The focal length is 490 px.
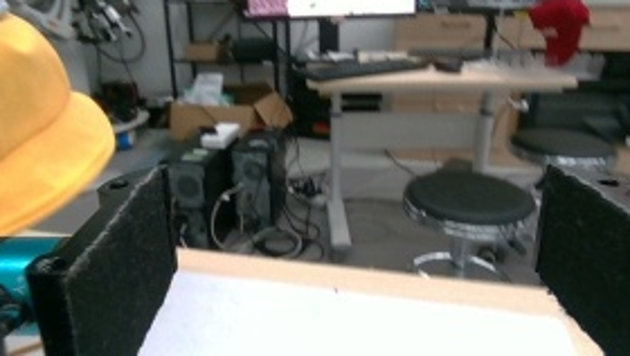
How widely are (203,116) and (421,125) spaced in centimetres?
129.7

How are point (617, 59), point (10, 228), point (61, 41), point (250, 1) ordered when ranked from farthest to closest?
1. point (61, 41)
2. point (617, 59)
3. point (250, 1)
4. point (10, 228)

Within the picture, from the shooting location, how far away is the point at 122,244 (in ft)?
0.262

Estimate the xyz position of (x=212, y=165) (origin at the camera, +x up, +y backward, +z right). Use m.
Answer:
(0.044, -1.711, -0.360)

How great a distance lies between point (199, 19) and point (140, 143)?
99.2cm

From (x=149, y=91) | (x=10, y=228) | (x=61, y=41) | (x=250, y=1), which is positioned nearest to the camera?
(x=10, y=228)

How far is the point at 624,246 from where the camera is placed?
7.9 centimetres

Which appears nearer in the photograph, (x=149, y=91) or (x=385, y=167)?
(x=385, y=167)

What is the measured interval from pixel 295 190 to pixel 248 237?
1.442 feet

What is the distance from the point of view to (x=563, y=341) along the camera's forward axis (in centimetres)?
40.3

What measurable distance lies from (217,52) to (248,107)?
74.3 centimetres

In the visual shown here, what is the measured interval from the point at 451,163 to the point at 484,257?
100.2 cm

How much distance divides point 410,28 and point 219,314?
7.651ft

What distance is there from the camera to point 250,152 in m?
1.829

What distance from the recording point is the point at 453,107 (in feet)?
8.553

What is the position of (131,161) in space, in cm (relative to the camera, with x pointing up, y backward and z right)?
(9.6, -275.1, -104.2)

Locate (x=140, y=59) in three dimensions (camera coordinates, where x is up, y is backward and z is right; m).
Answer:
(0.849, -3.471, -1.252)

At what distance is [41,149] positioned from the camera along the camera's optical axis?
285mm

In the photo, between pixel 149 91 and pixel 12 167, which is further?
pixel 149 91

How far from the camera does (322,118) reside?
9.554 feet

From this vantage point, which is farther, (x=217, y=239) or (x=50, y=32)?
(x=50, y=32)

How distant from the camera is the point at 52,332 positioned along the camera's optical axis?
0.065 metres

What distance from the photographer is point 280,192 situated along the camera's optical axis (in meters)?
2.019
